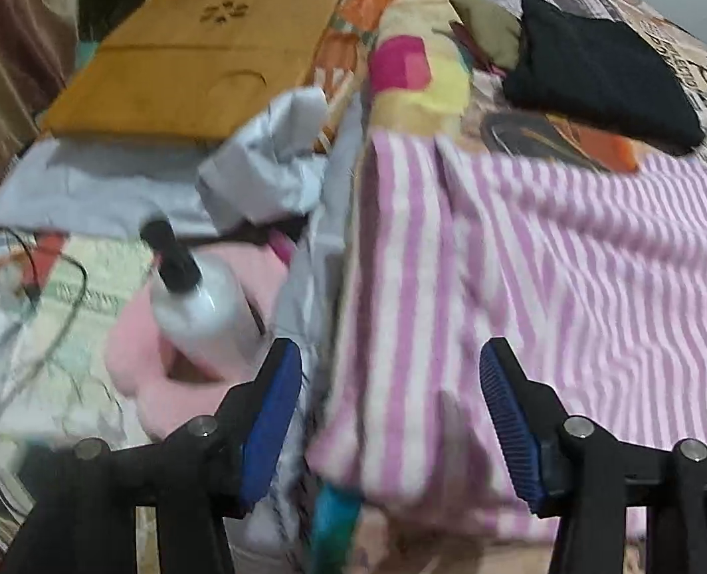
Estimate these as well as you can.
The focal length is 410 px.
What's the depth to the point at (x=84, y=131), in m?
0.370 meters or so.
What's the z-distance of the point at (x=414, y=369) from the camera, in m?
Around 0.145 meters.
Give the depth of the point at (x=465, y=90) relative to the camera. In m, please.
It's 0.364 meters away.
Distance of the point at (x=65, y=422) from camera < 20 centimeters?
No.
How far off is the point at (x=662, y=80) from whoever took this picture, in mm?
Its depth is about 339 millimeters.
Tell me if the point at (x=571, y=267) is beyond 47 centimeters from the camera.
No.
